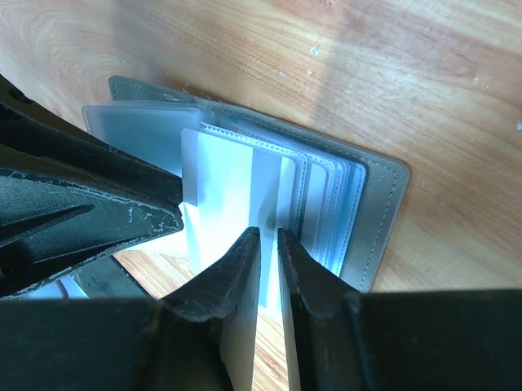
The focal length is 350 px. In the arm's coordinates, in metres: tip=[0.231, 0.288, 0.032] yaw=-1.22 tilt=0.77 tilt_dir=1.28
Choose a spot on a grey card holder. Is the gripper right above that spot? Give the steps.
Grey card holder: at (385, 181)
Spot straight below the gripper: (267, 230)
Gap right in the picture ≈ 0.045 m
Gap up in the picture ≈ 0.029 m
Picture right, in the arm's axes = (cos(yaw), sin(yaw)) = (cos(-1.22), sin(-1.22)) = (0.344, -0.939)
Picture up, in the arm's axes = (-sin(yaw), cos(yaw)) = (0.939, 0.344)
Move = gap right · picture right + gap up · picture up = 0.045 · (0.344, -0.939) + 0.029 · (0.939, 0.344) = (0.043, -0.032) m
New position = tip + move = (0.231, 0.288) + (0.043, -0.032) = (0.274, 0.256) m
Length of the move = √(0.043² + (-0.032)²) = 0.054 m
Lined up (within 0.02 m)? 0.054 ≥ 0.02, so no
